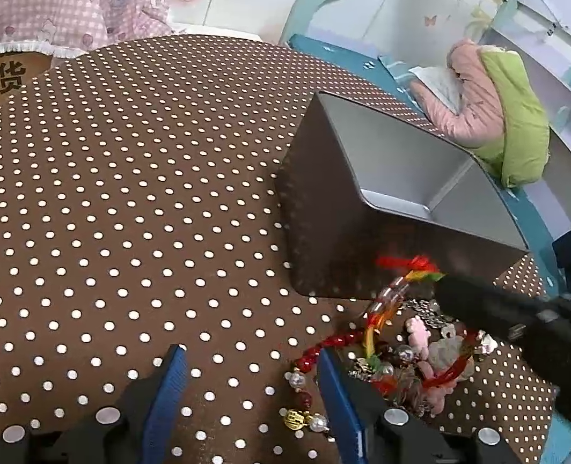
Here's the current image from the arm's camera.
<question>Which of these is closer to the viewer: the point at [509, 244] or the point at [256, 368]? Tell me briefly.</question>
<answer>The point at [256, 368] sits closer.</answer>
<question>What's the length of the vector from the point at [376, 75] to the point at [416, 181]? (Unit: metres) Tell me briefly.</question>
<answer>About 1.428 meters.</answer>
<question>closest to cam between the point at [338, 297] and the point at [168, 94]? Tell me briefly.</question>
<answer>The point at [338, 297].</answer>
